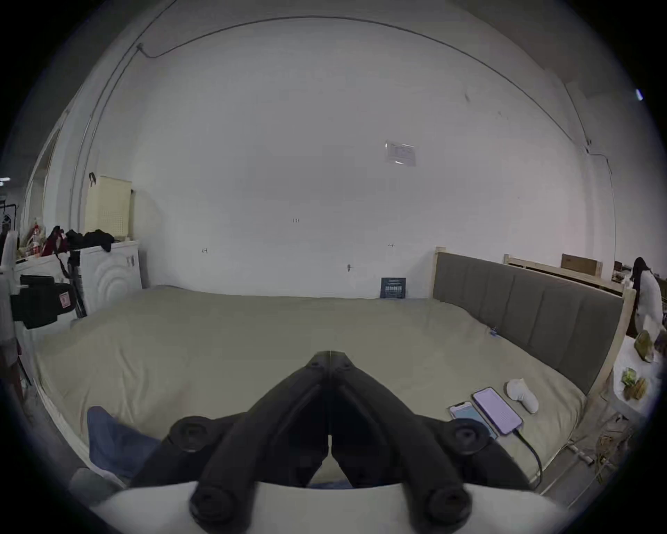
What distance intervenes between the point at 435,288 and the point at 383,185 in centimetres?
74.6

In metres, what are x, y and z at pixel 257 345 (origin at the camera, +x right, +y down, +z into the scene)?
(-0.257, 0.266, 0.607)

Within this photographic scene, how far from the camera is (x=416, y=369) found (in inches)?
19.88

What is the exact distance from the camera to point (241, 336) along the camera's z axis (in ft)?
2.122

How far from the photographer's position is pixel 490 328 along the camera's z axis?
25.11 inches

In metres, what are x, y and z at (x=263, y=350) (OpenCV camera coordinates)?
(-0.229, 0.270, 0.581)

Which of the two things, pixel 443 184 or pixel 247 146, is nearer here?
pixel 247 146

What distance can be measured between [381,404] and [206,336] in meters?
0.758

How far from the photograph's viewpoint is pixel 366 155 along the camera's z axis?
1.138m

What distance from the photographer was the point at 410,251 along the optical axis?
1.253 metres

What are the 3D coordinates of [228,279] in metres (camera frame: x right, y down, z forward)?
(-0.694, 0.078, 1.186)

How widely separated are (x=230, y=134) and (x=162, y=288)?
1173 millimetres

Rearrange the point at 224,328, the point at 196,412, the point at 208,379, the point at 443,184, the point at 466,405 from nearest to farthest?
1. the point at 196,412
2. the point at 466,405
3. the point at 208,379
4. the point at 224,328
5. the point at 443,184

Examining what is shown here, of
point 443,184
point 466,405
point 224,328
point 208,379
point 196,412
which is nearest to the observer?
point 196,412

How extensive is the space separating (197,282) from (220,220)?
18.52 inches

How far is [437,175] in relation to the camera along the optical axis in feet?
3.888

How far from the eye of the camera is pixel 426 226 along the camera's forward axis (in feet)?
4.052

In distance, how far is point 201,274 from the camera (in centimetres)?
116.7

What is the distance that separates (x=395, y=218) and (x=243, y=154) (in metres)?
1.093

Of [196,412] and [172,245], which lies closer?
[196,412]

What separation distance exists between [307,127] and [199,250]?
1100 millimetres

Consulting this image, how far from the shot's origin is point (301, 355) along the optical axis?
57.9cm

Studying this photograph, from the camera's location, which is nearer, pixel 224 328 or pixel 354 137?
pixel 224 328
